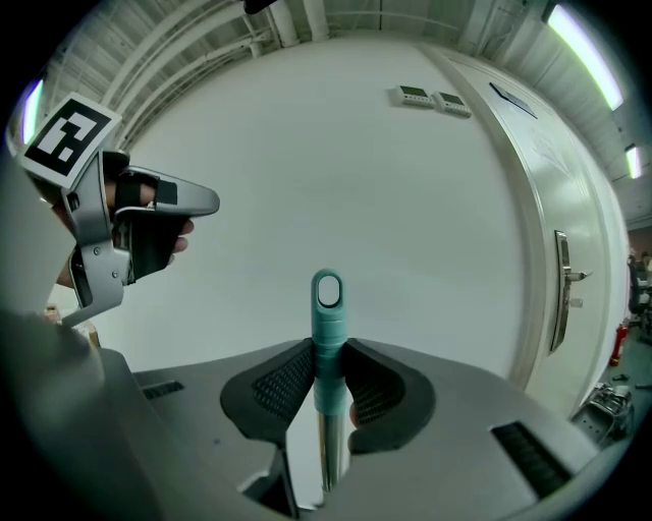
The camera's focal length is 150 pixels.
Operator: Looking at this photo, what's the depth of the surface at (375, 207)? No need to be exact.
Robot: 24 cm
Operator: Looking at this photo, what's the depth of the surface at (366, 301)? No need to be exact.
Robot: 23 cm
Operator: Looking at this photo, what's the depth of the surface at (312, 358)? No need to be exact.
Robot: 9 cm
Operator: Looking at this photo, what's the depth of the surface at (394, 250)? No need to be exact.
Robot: 23 cm
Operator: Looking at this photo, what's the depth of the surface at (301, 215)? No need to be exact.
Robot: 25 cm
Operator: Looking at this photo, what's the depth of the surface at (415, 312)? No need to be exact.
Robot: 22 cm
